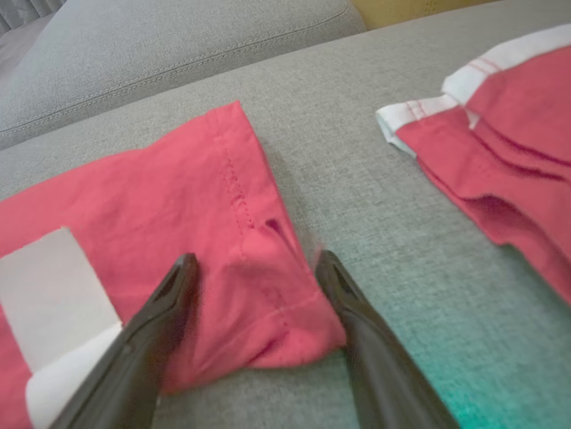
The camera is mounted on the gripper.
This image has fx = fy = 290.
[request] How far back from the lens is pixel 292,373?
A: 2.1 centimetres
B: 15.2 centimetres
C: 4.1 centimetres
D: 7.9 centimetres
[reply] D
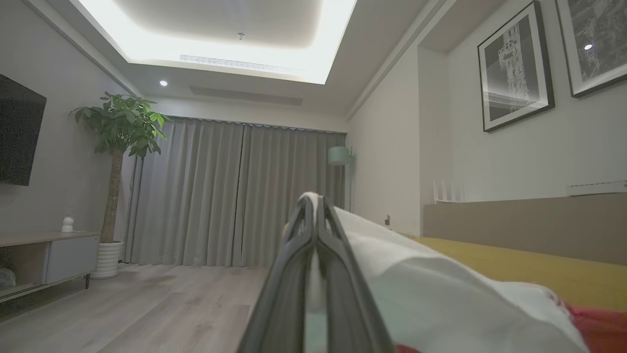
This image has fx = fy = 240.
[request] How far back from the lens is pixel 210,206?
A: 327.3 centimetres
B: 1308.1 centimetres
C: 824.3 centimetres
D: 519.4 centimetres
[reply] A
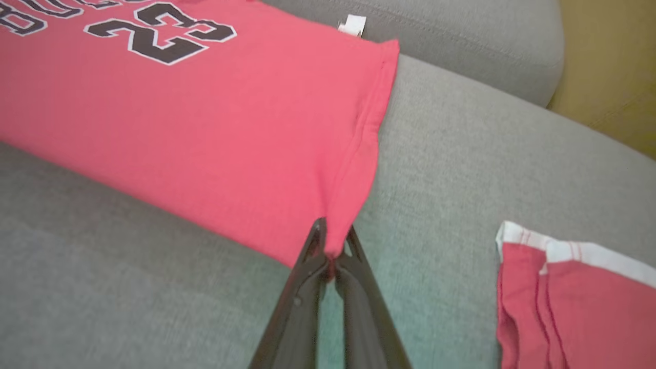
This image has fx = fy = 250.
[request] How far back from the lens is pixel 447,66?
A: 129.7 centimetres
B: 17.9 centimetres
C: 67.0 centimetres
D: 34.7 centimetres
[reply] D
